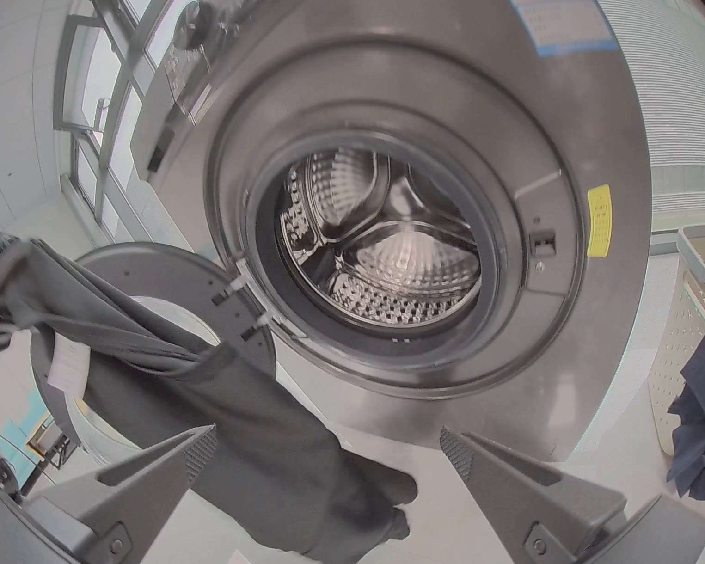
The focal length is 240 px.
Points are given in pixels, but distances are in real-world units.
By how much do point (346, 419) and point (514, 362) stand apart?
0.446 meters

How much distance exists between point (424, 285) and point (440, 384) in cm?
27.0

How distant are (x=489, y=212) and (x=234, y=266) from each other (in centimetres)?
35.9

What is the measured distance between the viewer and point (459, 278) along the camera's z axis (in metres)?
0.517

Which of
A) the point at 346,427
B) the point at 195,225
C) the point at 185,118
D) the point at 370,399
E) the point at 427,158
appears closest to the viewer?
the point at 427,158

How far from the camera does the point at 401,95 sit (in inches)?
6.15

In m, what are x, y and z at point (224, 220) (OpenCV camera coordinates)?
(-0.181, -0.092, 0.312)

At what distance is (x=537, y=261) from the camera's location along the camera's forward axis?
179 mm

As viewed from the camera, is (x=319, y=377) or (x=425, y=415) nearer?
(x=425, y=415)

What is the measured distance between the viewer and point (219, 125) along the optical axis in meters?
0.215

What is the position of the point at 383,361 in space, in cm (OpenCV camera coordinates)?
(4.7, 11.7, 34.7)

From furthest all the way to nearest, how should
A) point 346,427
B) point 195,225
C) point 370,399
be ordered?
point 346,427 → point 370,399 → point 195,225

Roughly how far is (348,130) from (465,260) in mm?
414

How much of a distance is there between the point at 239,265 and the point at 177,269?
9.7cm

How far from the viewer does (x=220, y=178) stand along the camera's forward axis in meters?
0.267

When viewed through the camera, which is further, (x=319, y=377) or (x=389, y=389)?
(x=319, y=377)

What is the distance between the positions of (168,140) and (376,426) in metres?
0.662

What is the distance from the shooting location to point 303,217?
0.598 meters

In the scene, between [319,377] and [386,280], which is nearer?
[319,377]

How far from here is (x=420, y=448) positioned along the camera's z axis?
46.3 cm

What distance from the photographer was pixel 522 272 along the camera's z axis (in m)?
0.191

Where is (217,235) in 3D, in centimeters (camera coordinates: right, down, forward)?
(-20.7, -7.7, 33.5)

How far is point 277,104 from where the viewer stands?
0.191 m
